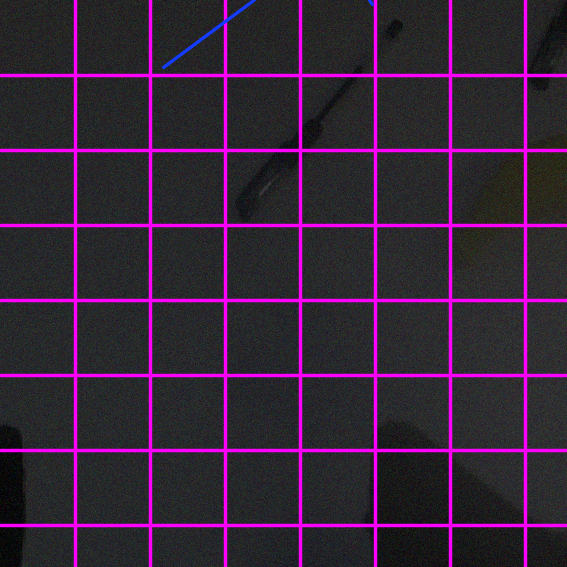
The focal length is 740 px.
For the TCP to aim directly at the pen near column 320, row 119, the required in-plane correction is 0.07 m to the right and 0.01 m up.
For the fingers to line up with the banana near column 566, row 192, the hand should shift 0.18 m to the right.
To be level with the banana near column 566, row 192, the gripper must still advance 0.25 m.
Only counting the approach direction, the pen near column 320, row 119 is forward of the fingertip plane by 0.30 m.
